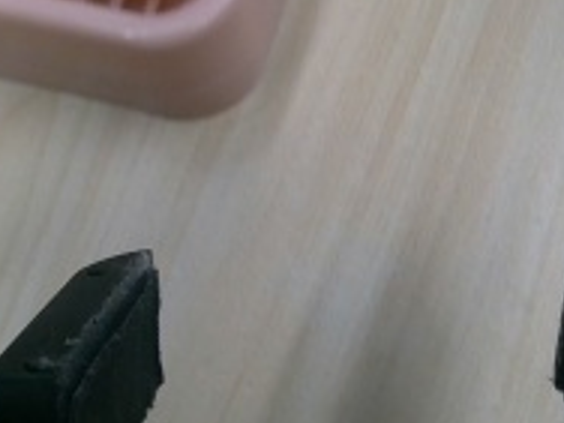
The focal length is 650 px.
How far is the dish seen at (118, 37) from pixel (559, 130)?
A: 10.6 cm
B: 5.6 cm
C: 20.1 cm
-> A
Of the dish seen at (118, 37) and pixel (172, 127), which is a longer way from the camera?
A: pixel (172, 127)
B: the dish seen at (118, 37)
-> A
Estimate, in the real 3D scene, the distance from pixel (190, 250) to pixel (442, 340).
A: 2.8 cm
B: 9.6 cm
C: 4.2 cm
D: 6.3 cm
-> D
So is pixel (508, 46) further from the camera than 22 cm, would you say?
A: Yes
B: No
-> B
